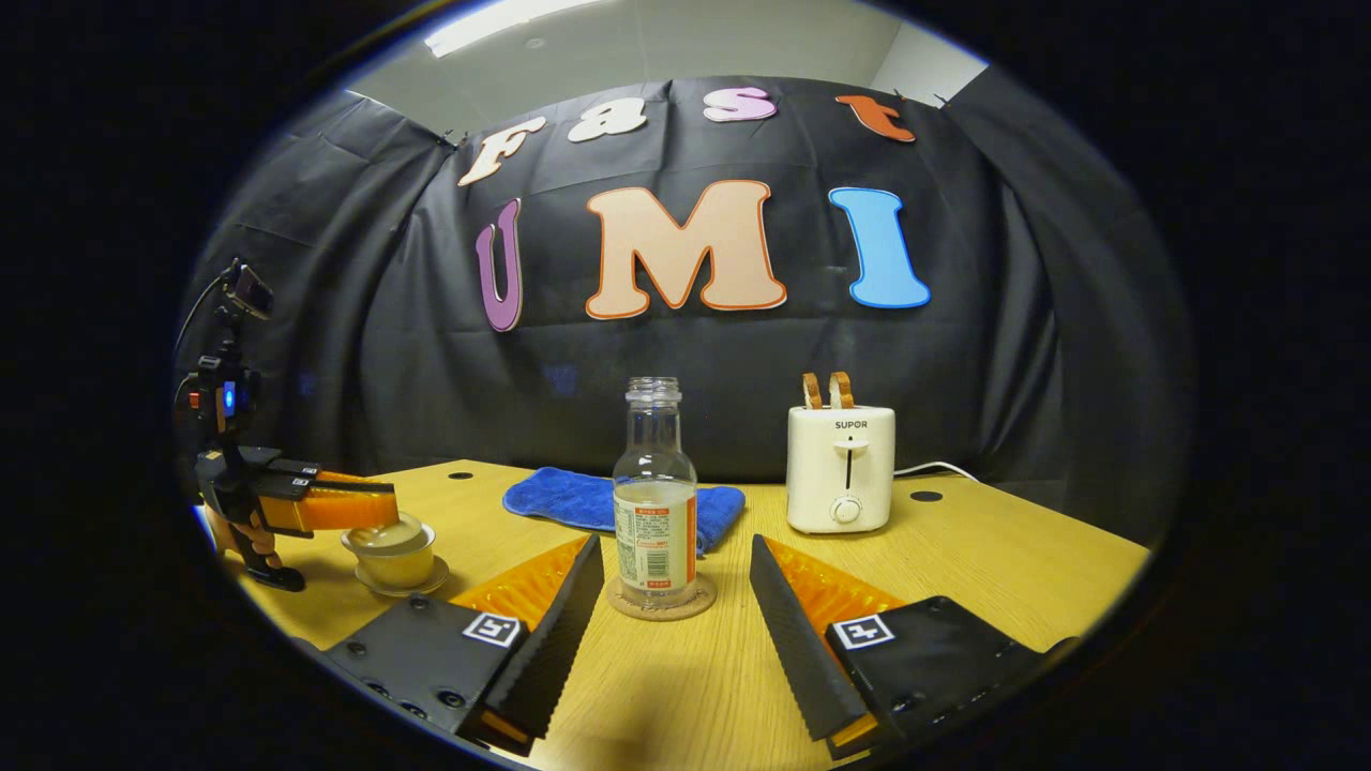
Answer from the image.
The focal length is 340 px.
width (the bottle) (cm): 5.7
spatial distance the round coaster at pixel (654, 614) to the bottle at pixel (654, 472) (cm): 13.4
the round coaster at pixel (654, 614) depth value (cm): 21.4
